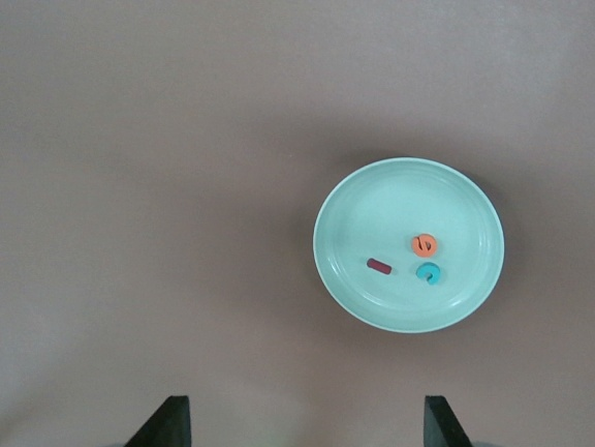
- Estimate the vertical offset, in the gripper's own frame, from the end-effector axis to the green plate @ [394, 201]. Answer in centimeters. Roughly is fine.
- Move 9 centimeters up.
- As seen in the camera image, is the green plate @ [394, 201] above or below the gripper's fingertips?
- In the camera image, the green plate @ [394, 201] is above the gripper's fingertips.
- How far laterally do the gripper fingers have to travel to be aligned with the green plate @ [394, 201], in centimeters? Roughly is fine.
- Just about 7 centimeters to the right.
